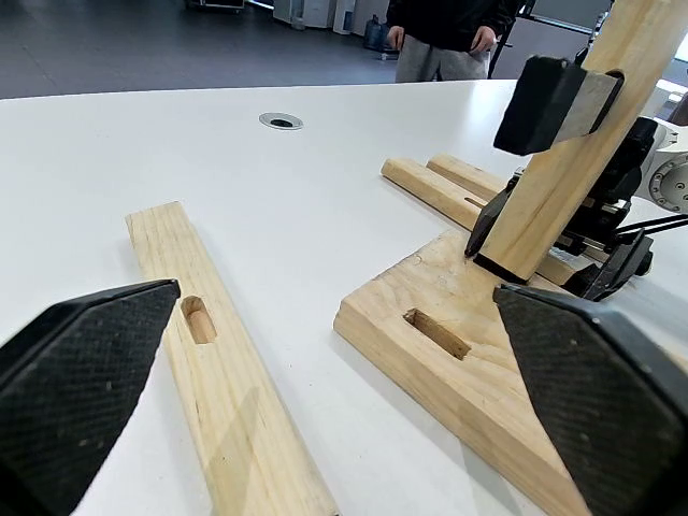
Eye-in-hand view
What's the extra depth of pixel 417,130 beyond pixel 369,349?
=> The depth gap between pixel 369,349 and the farther pixel 417,130 is 0.339 meters.
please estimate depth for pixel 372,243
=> From the viewpoint of this photo, pixel 372,243 is 0.273 meters away.
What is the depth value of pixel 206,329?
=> In camera coordinates, pixel 206,329 has a depth of 0.164 meters.
